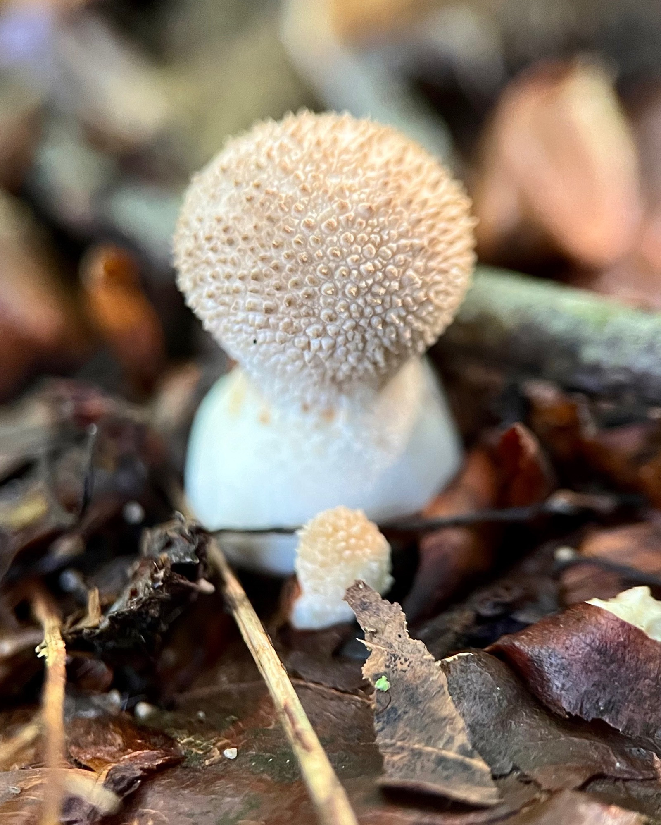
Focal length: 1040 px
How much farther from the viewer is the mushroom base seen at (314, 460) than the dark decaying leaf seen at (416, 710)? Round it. 2 cm
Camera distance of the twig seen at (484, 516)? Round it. 10 cm
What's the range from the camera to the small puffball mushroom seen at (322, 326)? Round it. 9 cm
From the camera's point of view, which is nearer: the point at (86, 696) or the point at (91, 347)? The point at (86, 696)
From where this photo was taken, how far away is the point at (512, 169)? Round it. 13 cm
